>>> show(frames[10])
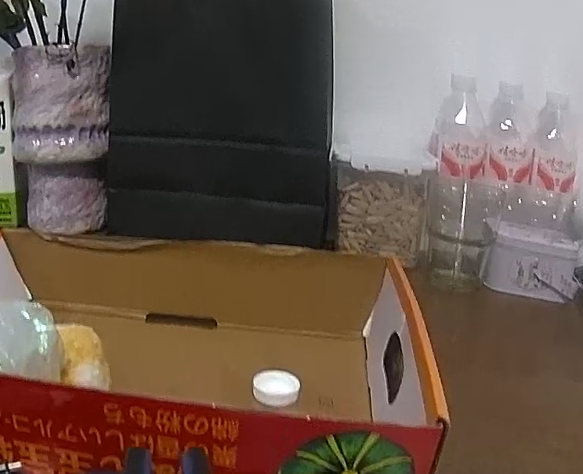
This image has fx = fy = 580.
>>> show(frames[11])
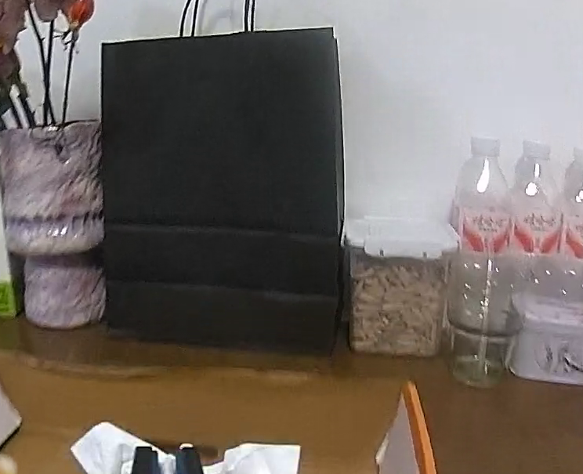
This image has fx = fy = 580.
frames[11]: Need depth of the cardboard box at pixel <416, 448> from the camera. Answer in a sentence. Along the camera's viewing axis, the cardboard box at pixel <416, 448> is 31.6 centimetres out.
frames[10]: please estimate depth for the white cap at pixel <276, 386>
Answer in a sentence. In camera coordinates, the white cap at pixel <276, 386> has a depth of 36.0 centimetres.
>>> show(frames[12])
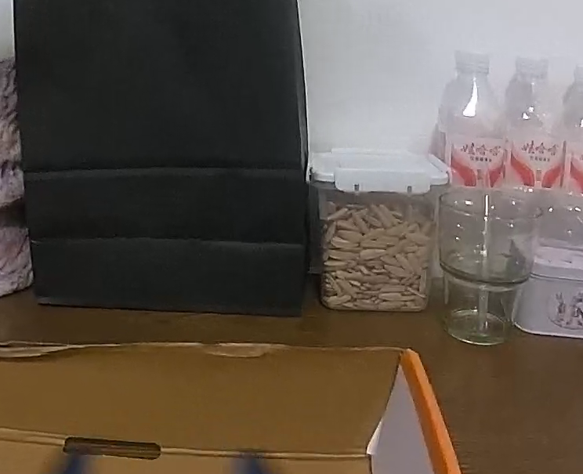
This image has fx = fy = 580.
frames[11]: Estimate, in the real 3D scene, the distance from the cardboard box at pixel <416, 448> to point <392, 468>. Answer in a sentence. A string stretched from the cardboard box at pixel <416, 448> to point <392, 468> would measure 4.8 centimetres.
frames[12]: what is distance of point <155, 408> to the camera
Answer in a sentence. The estimated depth of point <155, 408> from the camera is 30.2 centimetres.
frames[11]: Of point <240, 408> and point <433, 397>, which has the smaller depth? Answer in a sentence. Measured from the camera, the closer of point <240, 408> and point <433, 397> is point <240, 408>.
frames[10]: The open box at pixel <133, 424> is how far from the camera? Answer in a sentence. Seen from the camera, the open box at pixel <133, 424> lies at a depth of 23.2 centimetres.
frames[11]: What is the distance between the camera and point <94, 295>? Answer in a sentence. The estimated depth of point <94, 295> from the camera is 65.8 centimetres.
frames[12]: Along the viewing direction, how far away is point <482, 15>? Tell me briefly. Point <482, 15> is at a depth of 52.3 centimetres.
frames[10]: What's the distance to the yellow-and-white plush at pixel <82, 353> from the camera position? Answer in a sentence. Along the camera's viewing axis, the yellow-and-white plush at pixel <82, 353> is 30.3 centimetres out.
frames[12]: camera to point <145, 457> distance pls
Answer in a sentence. From where the picture was taken, point <145, 457> is about 30.2 centimetres away.
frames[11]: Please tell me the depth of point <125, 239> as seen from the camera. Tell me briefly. Point <125, 239> is at a depth of 60.7 centimetres.
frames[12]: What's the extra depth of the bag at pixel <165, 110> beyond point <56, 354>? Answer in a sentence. Measured from the camera, the bag at pixel <165, 110> sits behind point <56, 354> by 17.2 centimetres.
